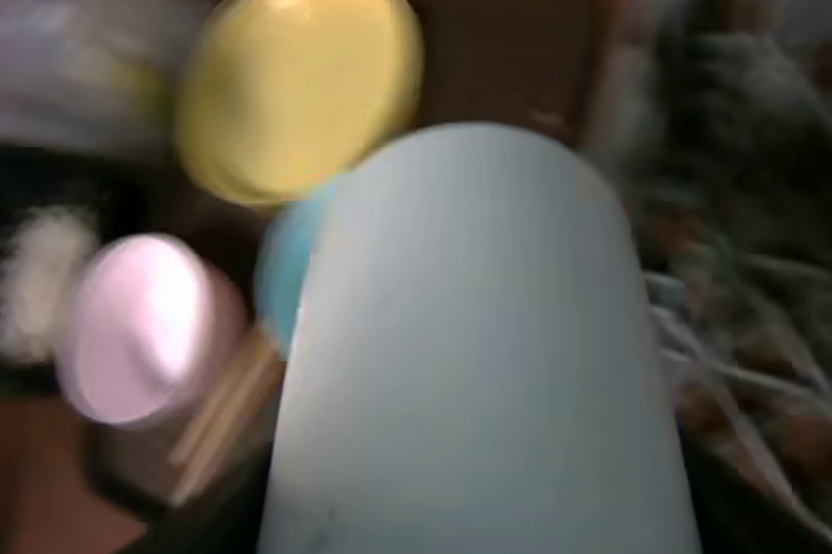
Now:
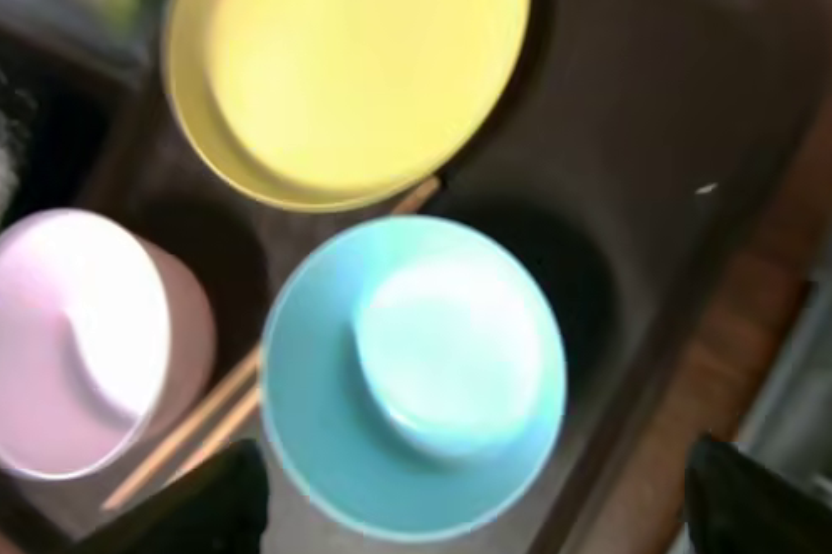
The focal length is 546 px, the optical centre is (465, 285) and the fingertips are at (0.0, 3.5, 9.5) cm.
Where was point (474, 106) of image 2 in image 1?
[384, 94]
